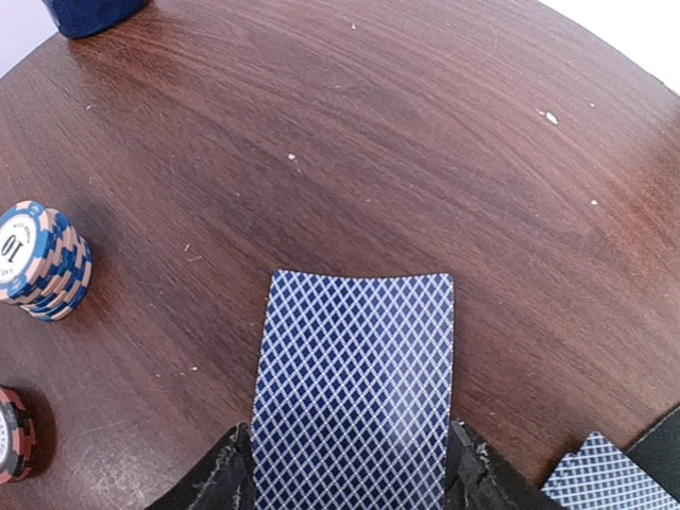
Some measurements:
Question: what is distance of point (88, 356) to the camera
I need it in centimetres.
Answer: 10.6 centimetres

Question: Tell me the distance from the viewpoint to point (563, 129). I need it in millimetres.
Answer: 166 millimetres

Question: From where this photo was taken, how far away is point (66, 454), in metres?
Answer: 0.090 metres

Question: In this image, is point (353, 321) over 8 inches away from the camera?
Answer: no

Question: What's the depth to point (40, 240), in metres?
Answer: 0.094 metres

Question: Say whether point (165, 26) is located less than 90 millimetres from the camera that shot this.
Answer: no

